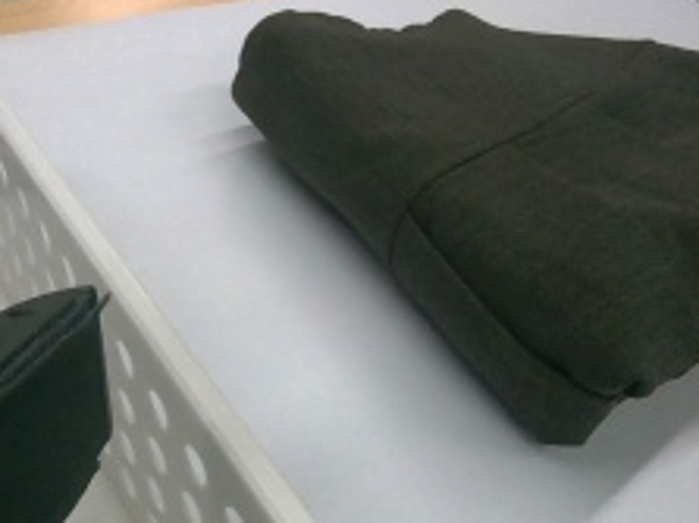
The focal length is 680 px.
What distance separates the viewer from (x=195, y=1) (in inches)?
19.57

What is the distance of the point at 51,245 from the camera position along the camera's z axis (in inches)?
6.66

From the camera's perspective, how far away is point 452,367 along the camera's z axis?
24.7 cm

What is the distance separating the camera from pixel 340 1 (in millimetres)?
485

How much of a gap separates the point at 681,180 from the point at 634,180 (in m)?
0.02

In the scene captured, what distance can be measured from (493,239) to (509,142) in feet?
0.20

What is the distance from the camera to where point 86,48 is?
386 mm

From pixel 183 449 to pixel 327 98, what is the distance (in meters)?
0.18

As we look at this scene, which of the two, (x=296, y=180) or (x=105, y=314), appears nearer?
(x=105, y=314)

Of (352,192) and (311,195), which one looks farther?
(311,195)

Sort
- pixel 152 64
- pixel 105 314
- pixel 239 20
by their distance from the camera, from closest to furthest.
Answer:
1. pixel 105 314
2. pixel 152 64
3. pixel 239 20

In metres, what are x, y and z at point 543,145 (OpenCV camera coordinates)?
(0.077, -0.046, 0.268)

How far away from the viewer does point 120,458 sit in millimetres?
177

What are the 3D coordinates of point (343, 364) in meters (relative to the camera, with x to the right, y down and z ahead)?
(-0.002, 0.037, 0.242)

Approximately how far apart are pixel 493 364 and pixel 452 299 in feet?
0.09

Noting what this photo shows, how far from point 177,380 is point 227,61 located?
30.5cm

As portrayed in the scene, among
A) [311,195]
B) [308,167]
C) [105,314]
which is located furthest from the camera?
[311,195]

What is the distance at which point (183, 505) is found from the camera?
0.15 m

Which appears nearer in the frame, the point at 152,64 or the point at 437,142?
the point at 437,142

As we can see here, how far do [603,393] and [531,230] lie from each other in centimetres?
5.7

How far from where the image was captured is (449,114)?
277mm

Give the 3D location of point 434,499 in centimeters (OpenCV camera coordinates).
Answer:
(2.6, 7.3, 20.7)

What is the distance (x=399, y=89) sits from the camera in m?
0.28
